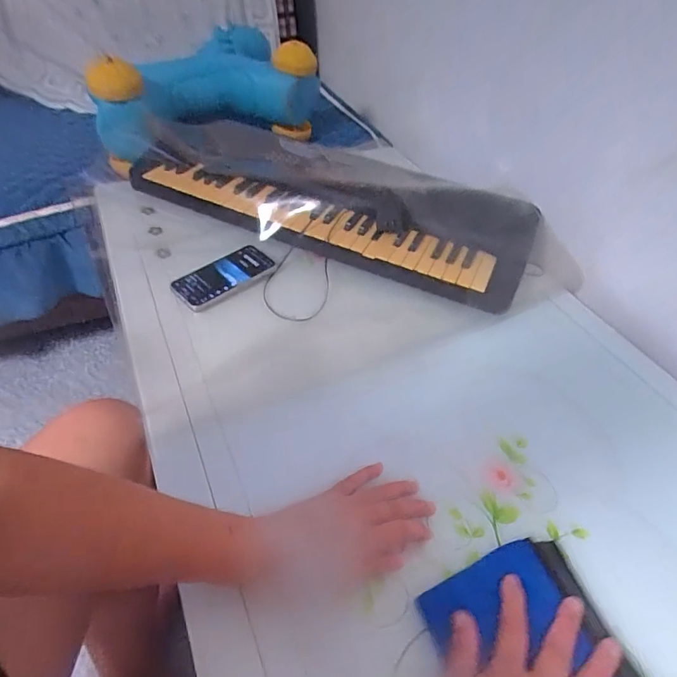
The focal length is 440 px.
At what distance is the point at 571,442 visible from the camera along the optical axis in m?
0.57

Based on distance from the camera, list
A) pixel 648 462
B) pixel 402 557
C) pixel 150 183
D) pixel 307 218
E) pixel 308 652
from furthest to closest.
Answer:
1. pixel 150 183
2. pixel 307 218
3. pixel 648 462
4. pixel 402 557
5. pixel 308 652

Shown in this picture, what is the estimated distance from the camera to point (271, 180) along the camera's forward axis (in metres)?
0.83

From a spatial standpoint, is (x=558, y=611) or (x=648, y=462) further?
(x=648, y=462)

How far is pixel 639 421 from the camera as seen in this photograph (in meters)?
0.58

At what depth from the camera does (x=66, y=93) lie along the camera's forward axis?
109.9 cm

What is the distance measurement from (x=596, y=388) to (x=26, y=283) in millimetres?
1106

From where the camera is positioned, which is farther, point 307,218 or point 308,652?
point 307,218

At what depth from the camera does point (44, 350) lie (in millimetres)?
1183

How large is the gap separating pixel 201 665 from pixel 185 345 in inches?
14.59

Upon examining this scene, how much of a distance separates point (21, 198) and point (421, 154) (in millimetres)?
869

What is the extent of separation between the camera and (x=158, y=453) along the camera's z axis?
516 mm

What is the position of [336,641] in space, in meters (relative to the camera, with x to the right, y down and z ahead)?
(-0.001, 0.264, 0.386)

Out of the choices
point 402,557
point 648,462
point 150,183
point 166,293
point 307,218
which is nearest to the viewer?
point 402,557

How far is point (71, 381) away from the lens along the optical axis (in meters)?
1.13

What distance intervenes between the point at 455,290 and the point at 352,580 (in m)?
0.45

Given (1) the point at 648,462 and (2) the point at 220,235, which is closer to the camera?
(1) the point at 648,462

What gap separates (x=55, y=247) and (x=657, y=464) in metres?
1.12

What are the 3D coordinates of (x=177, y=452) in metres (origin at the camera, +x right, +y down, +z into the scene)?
(-0.188, 0.133, 0.518)

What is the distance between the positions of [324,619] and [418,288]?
489 mm

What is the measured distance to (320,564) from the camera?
1.345 feet

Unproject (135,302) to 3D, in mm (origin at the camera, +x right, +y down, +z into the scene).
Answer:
(-330, -58, 722)

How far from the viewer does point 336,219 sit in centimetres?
78.6
